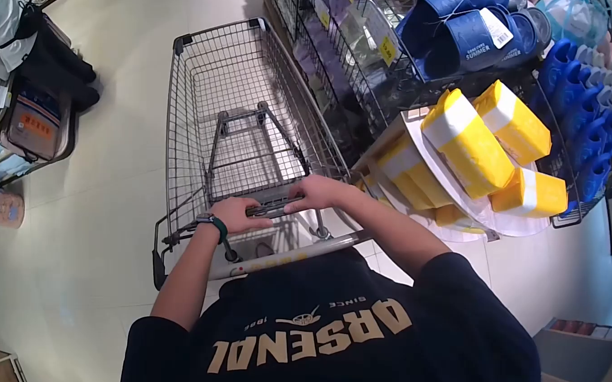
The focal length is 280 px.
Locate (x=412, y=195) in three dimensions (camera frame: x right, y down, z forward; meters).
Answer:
(0.312, 0.016, 0.771)

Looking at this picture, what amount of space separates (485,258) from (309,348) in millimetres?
1750

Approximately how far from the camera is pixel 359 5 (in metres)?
0.584

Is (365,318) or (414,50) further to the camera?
(414,50)

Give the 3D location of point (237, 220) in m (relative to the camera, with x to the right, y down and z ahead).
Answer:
(-0.135, 0.059, 0.538)

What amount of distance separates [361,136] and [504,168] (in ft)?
2.328

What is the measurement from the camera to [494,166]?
0.455 m

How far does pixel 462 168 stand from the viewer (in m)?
0.504

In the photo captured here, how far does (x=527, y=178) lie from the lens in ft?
1.460

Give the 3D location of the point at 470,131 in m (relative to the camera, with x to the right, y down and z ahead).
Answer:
(0.328, -0.109, 0.469)

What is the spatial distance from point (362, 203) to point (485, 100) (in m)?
0.395

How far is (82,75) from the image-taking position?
1.380 meters

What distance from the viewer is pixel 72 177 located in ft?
4.441

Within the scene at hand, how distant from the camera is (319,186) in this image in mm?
565

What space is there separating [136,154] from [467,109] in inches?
69.30

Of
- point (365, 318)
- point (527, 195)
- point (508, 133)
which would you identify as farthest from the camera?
point (508, 133)

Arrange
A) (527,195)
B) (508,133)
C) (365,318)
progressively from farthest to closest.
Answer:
(508,133) > (527,195) > (365,318)

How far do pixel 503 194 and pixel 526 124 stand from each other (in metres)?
0.175

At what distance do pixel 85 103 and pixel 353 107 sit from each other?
1756 mm

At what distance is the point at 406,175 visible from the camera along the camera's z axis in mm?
722

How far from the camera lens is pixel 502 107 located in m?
0.478

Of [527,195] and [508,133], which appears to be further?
[508,133]
